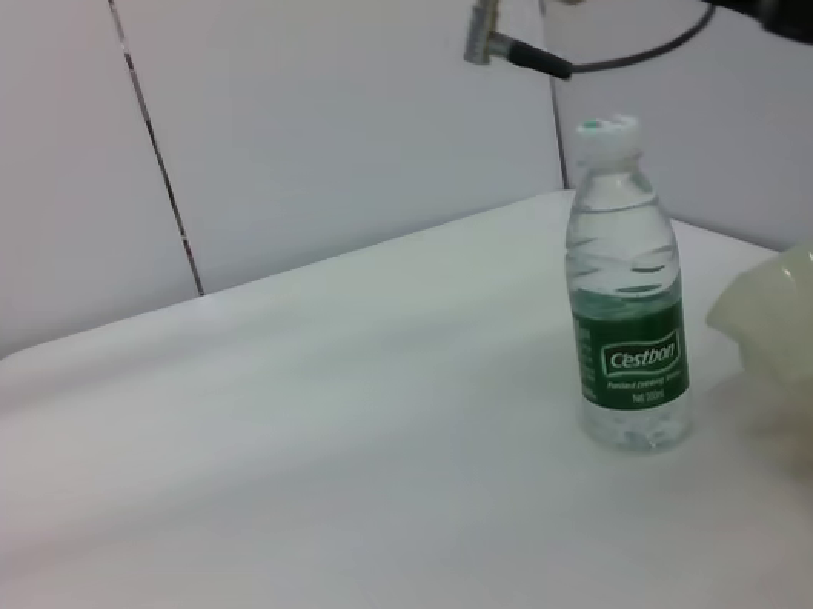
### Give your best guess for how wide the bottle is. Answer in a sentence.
The bottle is approximately 58mm in width.

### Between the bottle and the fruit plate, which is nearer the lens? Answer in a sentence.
Checking the fruit plate against the bottle, the one with less depth is the bottle.

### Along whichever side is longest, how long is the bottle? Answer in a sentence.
The object referred to as the bottle is roughly 178mm long.

